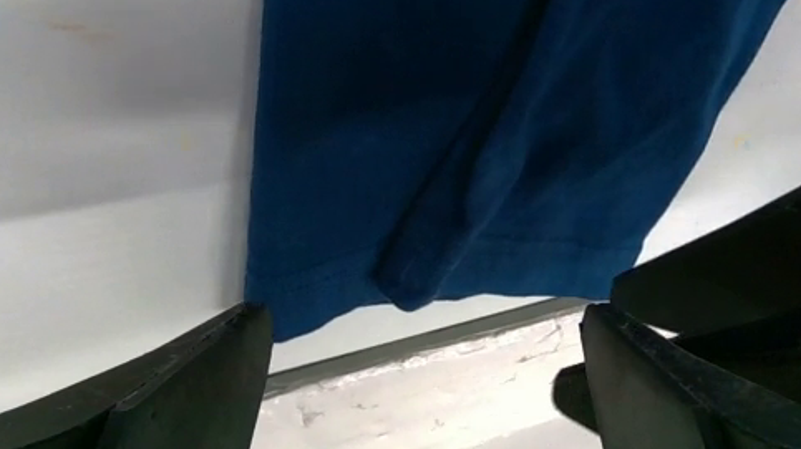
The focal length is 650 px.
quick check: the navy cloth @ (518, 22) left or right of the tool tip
With the gripper as reference, the navy cloth sits to the right.

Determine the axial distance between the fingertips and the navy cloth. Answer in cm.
The gripper's remaining advance to be level with the navy cloth is 7.9 centimeters.

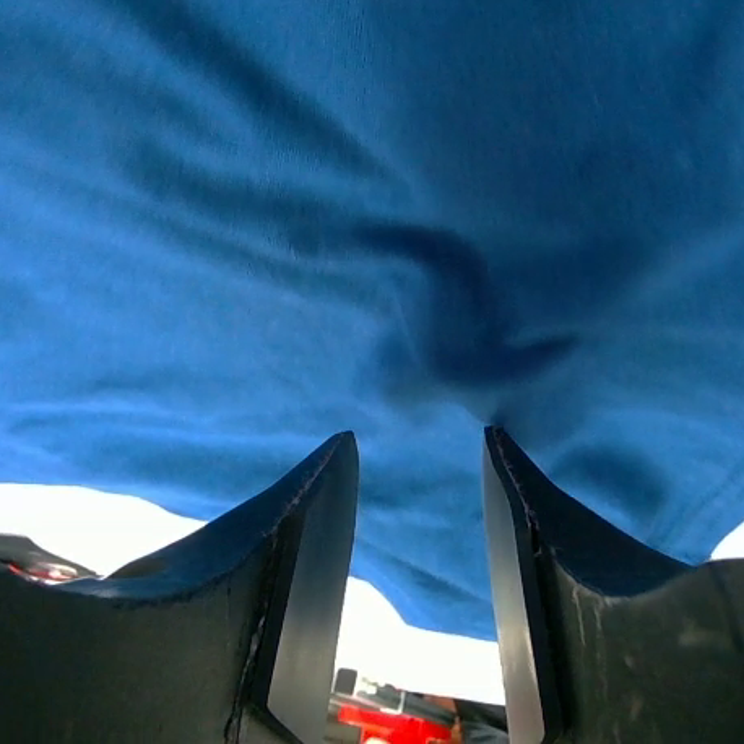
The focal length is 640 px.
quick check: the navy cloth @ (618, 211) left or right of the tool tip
With the gripper as reference, the navy cloth @ (618, 211) sits to the right.

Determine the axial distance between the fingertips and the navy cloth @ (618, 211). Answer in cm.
The gripper's remaining advance to be level with the navy cloth @ (618, 211) is 0.7 centimeters.

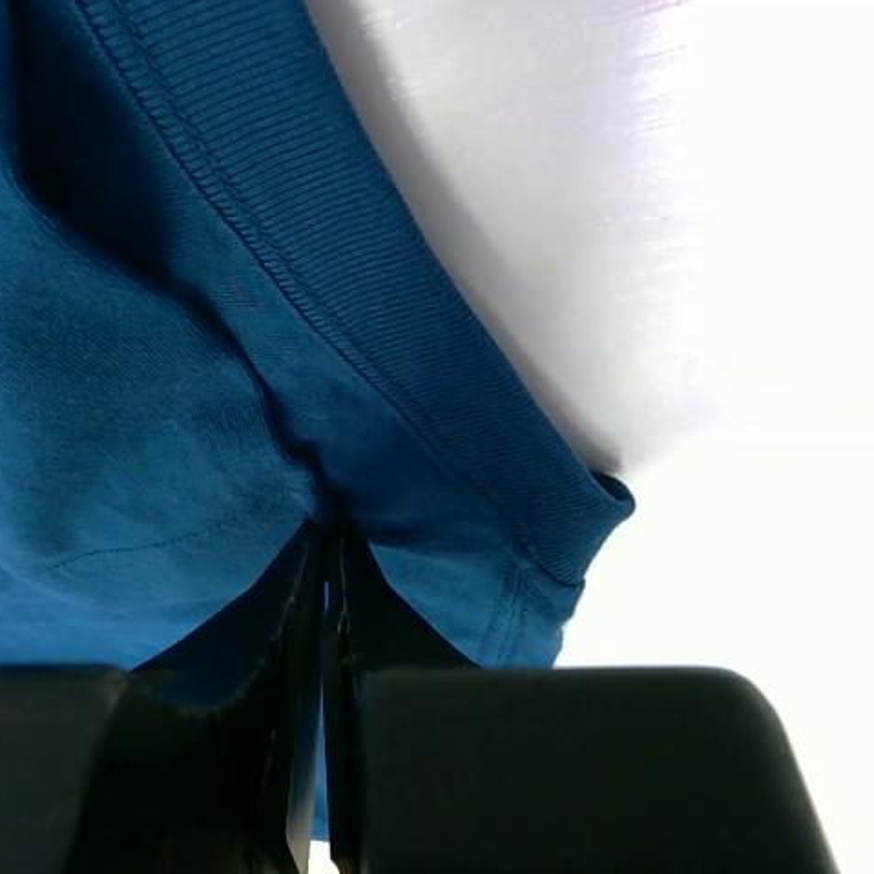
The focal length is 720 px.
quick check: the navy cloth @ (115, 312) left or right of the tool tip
With the gripper as reference, the navy cloth sits to the left.

